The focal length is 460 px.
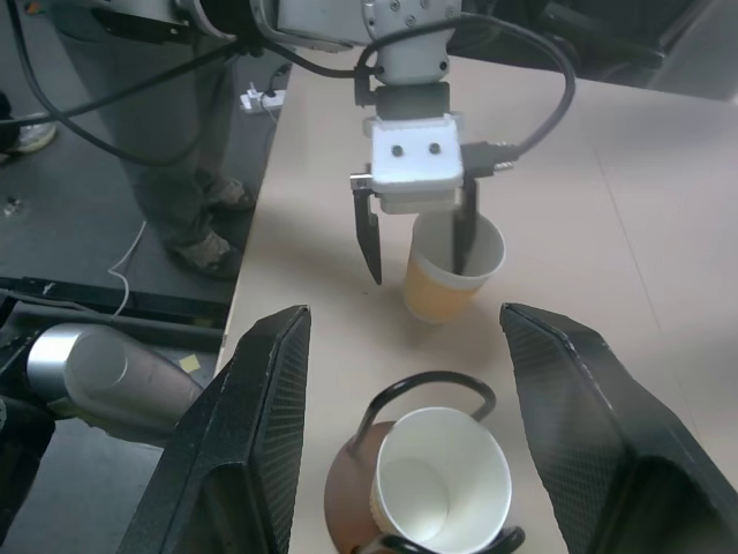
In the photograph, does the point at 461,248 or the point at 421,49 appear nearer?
the point at 421,49

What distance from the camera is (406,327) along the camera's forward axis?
1.233 ft

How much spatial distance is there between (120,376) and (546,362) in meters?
0.403

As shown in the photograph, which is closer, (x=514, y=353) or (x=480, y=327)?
(x=514, y=353)

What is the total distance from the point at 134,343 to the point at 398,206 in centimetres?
30.1

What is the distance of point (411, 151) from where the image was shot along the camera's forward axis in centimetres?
24.9

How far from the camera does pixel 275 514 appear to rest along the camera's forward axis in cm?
6.7

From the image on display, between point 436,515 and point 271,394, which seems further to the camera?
point 436,515

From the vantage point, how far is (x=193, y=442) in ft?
0.205

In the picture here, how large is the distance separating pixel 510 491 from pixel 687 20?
1.303 m

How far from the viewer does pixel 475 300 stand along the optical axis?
39.6 cm

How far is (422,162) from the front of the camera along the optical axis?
0.805ft

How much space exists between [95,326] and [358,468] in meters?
0.261

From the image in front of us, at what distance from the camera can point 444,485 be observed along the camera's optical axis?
0.308 meters

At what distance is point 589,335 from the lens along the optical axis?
7.7 centimetres

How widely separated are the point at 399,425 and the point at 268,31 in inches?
9.64

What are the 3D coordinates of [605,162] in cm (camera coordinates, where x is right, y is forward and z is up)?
(28.6, 53.0, 13.5)

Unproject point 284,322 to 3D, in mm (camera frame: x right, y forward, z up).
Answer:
(-15, 85, -8)

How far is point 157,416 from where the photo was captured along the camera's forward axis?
1.399ft

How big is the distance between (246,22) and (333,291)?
0.683ft

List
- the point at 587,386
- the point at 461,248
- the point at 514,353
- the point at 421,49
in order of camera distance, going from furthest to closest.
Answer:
the point at 461,248 → the point at 421,49 → the point at 514,353 → the point at 587,386

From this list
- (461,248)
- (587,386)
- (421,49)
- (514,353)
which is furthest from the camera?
(461,248)

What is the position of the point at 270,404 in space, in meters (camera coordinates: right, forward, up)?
(-0.014, 0.068, -0.019)
